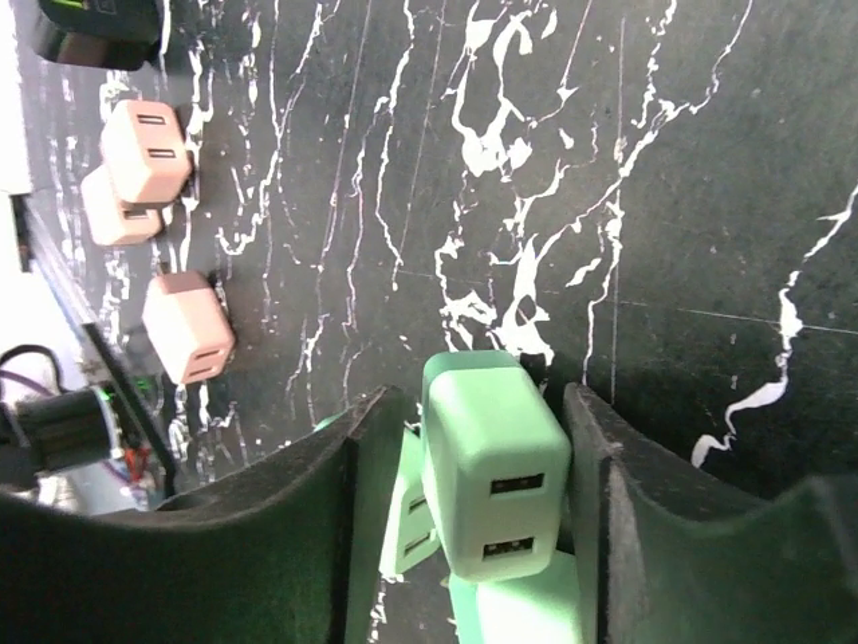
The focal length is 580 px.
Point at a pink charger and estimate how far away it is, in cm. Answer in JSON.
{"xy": [185, 321], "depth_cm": 28.5}
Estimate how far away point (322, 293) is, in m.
0.231
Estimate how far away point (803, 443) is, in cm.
11.6
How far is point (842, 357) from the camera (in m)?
0.108
